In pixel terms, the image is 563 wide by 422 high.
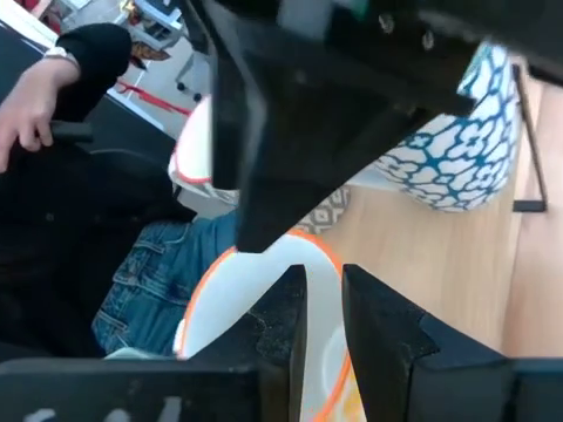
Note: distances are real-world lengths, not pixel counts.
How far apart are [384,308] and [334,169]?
0.048m

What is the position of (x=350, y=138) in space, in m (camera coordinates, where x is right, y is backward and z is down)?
(0.019, -0.104, -0.020)

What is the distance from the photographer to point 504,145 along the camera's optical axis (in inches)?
7.27

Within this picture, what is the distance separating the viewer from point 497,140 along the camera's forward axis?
0.581 ft

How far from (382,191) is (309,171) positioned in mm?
173

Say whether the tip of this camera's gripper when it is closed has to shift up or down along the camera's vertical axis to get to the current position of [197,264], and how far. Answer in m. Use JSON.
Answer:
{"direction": "down", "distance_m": 0.079}

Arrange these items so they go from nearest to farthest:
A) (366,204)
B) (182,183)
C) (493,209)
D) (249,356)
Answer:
(249,356) → (493,209) → (182,183) → (366,204)

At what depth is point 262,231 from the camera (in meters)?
0.126

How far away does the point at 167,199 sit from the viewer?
31.34 inches

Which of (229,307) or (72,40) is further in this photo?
(72,40)

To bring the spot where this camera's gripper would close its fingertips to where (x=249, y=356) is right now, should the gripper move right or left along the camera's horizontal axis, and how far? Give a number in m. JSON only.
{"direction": "left", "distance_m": 0.018}

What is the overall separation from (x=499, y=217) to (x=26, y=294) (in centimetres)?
69.0

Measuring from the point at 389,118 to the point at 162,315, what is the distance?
2.050ft

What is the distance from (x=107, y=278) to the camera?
2.235ft

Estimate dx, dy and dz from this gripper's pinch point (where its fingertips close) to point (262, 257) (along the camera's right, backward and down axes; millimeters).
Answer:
(-22, -55, 1)

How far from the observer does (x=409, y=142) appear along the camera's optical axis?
0.539 ft

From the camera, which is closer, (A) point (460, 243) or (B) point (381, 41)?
(B) point (381, 41)

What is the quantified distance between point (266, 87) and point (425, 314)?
0.198 ft

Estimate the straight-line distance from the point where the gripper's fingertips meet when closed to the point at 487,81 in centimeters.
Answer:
10.7

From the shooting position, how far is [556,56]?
4.2 cm

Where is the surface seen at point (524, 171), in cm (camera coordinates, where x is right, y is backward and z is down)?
(23.9, -36.4, -3.9)

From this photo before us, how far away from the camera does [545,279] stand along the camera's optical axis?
12.28 inches

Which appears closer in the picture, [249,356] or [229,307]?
[249,356]

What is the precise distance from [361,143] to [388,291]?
42 millimetres

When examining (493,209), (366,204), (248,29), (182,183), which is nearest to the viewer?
(248,29)

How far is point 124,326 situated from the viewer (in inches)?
25.33

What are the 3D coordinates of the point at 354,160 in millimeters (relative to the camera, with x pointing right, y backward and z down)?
(21, -110, -15)
